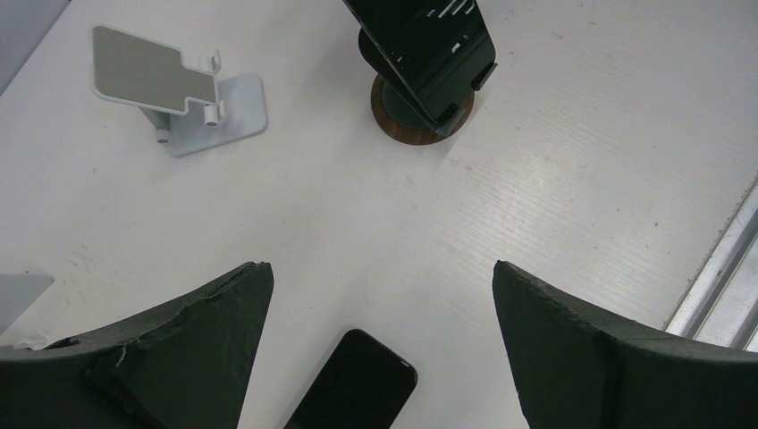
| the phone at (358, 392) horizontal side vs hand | left |
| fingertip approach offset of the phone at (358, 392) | 0.01 m |
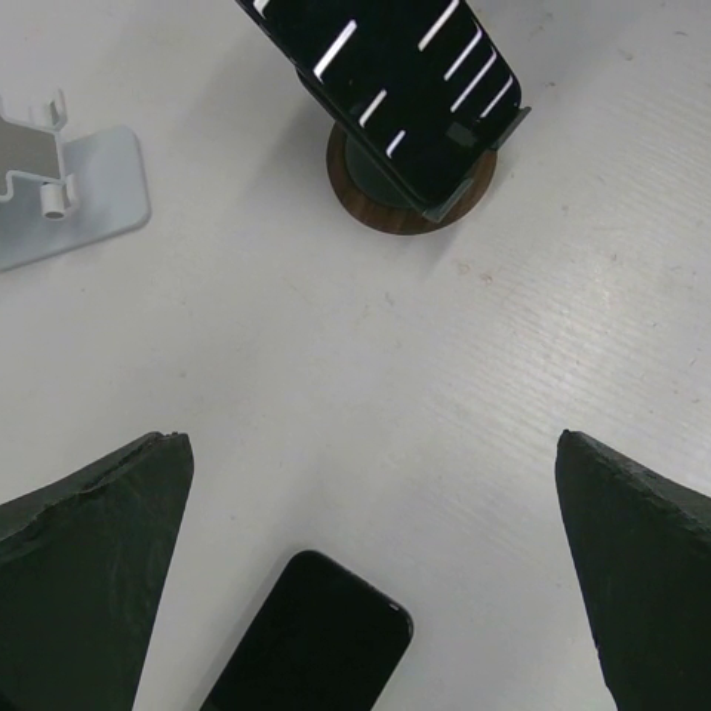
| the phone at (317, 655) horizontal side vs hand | left |
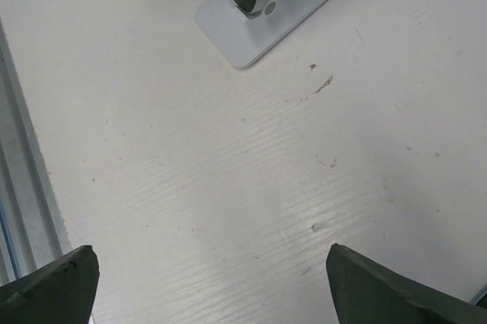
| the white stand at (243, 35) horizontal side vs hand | right |
